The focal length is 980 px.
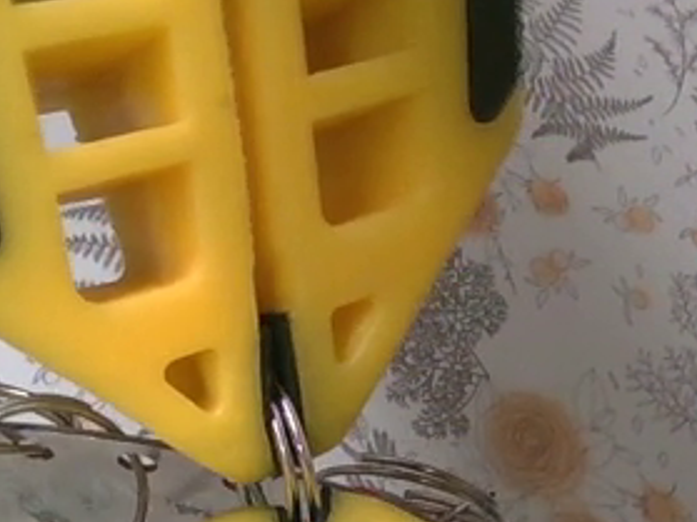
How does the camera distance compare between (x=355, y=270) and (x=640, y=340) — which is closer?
(x=355, y=270)

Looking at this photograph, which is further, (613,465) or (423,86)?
(613,465)

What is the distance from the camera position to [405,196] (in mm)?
89

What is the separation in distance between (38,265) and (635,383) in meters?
0.365

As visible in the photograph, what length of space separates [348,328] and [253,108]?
0.080ft

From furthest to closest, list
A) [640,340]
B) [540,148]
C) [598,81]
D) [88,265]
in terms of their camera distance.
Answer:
[598,81], [540,148], [640,340], [88,265]

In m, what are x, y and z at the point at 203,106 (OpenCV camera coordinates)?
(-0.011, -0.012, 0.074)

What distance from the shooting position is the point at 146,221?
86 millimetres

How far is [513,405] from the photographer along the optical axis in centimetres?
38.6

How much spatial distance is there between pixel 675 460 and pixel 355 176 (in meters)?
0.336

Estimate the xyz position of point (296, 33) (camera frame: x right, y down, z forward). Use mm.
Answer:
(-4, -18, 77)

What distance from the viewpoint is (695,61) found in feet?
1.689

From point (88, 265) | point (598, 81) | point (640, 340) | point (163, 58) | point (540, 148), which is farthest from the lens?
point (598, 81)

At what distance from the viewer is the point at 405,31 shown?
83mm

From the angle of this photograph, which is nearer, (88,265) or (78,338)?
(78,338)

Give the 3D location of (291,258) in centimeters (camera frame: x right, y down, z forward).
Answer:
(-0.5, 0.0, 8.3)

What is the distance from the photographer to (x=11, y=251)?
71mm

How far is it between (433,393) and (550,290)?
7.5 centimetres

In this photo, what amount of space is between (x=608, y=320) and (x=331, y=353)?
348 millimetres

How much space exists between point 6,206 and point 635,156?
0.433m

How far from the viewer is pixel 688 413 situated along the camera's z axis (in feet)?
1.335

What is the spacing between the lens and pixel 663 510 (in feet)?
1.254

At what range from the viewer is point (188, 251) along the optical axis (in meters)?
0.081
